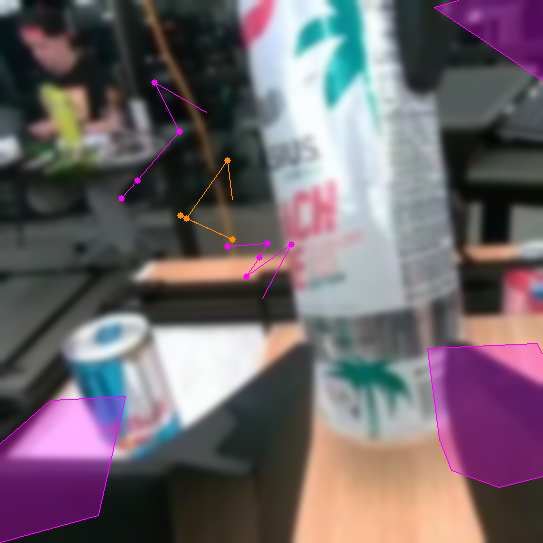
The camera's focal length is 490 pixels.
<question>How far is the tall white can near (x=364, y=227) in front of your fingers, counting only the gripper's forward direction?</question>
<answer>4.1 cm</answer>
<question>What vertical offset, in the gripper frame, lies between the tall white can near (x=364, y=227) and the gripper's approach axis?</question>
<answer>2.0 cm up</answer>
